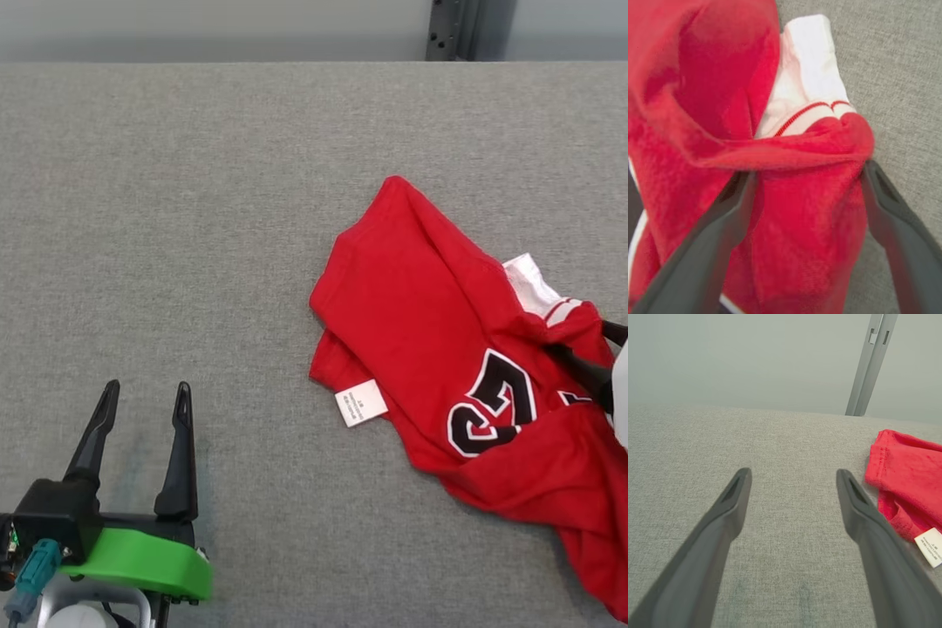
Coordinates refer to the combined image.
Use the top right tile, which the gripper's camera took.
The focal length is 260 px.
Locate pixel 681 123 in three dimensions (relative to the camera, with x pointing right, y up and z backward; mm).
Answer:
(-34, 11, -88)

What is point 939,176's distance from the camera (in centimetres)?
11.5

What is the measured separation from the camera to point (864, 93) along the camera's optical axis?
12.9cm

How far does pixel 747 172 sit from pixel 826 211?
0.108 ft

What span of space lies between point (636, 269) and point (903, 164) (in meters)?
0.116

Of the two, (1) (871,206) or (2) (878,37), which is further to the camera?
(2) (878,37)

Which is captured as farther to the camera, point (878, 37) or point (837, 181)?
point (878, 37)

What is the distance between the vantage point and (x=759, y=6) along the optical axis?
0.125 meters

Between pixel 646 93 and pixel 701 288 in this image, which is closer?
pixel 701 288

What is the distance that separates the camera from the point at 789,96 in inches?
5.02

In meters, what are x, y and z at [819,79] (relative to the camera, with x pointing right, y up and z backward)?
(0.017, 0.037, -0.123)

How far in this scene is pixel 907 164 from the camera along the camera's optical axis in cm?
11.8

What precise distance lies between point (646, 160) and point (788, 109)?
6.5 centimetres

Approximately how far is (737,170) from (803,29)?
0.079 m

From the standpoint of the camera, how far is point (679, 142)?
0.288 ft

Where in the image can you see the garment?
[672, 90]

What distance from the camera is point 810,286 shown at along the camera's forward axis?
9.6cm

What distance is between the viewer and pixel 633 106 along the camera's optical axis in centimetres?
8.9
